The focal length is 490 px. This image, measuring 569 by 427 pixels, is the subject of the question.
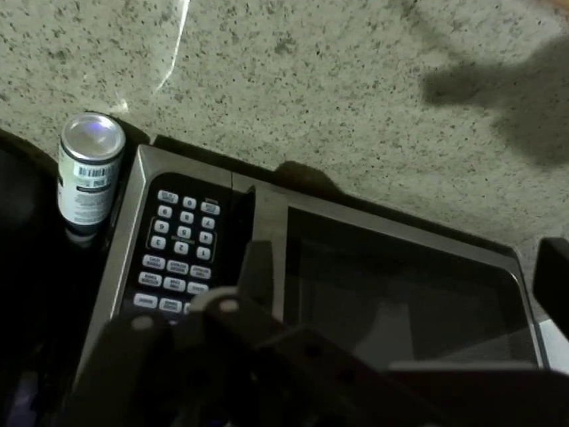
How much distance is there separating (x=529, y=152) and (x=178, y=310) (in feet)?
1.194

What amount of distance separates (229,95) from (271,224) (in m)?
0.118

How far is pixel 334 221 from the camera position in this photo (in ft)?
1.621

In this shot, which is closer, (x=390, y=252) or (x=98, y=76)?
(x=98, y=76)

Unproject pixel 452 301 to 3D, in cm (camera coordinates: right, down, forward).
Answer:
(18.1, 9.4, 51.4)

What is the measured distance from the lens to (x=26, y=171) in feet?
1.605

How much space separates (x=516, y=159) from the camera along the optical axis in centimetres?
48.3

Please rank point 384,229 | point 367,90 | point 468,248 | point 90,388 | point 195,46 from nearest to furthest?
point 90,388
point 195,46
point 367,90
point 384,229
point 468,248

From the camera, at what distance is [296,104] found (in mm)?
432

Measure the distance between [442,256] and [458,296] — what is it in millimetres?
46

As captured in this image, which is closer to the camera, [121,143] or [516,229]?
[121,143]

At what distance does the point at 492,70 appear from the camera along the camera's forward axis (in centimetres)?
39.0

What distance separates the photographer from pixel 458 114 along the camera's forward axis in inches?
17.09

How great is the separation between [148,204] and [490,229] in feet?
1.363

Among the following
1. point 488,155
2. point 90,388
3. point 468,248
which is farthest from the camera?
point 468,248

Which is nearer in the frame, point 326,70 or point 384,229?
point 326,70

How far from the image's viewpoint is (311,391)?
83 mm

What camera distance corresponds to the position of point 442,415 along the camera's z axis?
0.238 feet

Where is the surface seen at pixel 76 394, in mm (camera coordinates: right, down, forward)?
(-36, 32, 89)

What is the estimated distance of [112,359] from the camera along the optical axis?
3.84 inches

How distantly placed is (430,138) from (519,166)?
0.360 feet

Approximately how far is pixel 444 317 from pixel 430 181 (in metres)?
0.145

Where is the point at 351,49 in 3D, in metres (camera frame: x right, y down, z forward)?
(0.053, -0.128, 0.379)
